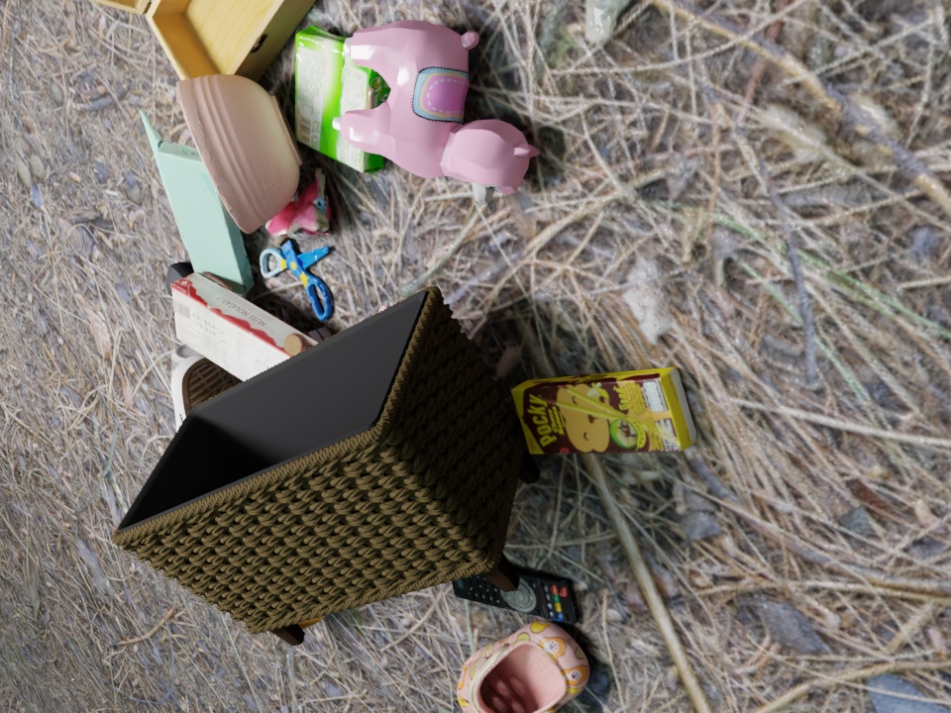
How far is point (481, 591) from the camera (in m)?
0.87
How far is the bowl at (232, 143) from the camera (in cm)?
83.6
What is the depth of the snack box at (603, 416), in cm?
72.4
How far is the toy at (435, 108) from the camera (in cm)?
69.5
